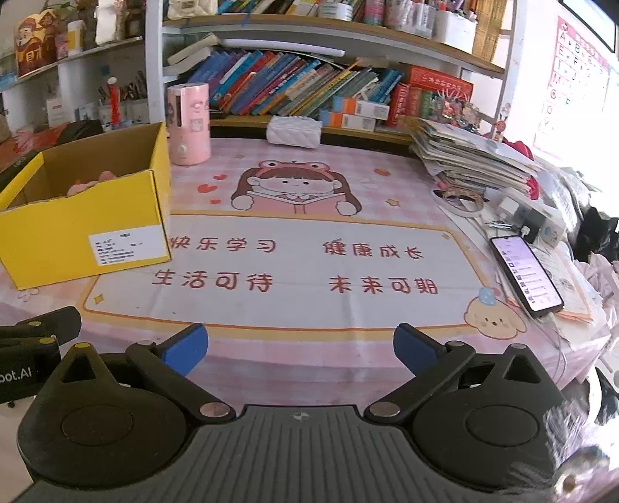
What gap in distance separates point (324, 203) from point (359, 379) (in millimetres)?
293

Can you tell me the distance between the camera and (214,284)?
0.992 feet

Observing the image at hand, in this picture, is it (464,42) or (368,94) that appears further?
(368,94)

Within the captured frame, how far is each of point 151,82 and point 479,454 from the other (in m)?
0.839

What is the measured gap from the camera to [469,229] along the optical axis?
0.445 meters

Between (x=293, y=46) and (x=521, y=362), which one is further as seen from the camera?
(x=293, y=46)

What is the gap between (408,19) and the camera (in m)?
0.475

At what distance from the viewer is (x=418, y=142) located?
581 mm

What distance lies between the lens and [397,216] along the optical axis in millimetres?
449

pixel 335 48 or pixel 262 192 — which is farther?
pixel 335 48

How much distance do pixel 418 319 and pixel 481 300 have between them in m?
0.109

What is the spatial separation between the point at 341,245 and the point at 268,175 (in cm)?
22.9

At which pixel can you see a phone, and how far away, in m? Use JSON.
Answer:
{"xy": [526, 273], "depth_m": 0.336}

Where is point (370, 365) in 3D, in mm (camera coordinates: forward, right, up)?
(244, 65, -99)

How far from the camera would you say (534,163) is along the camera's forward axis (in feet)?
1.566

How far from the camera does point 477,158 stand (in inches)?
19.57

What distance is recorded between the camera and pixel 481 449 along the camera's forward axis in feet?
0.126

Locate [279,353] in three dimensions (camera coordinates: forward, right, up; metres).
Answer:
(0.248, -0.017, -0.086)
